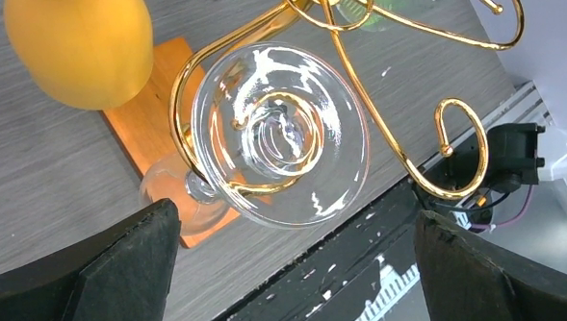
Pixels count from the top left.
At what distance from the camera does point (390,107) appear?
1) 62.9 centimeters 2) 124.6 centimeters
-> 1
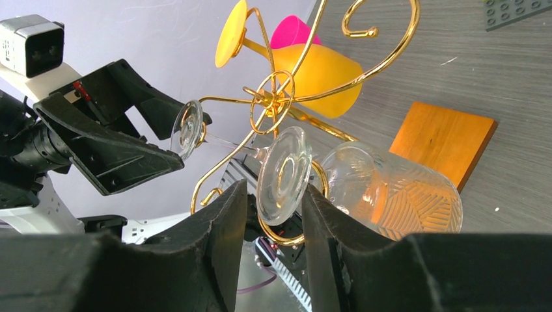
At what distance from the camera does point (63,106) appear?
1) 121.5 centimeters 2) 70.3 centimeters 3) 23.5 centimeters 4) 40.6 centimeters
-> 3
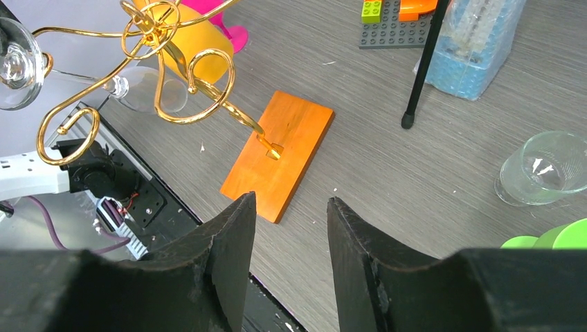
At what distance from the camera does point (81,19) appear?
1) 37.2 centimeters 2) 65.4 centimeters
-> 2
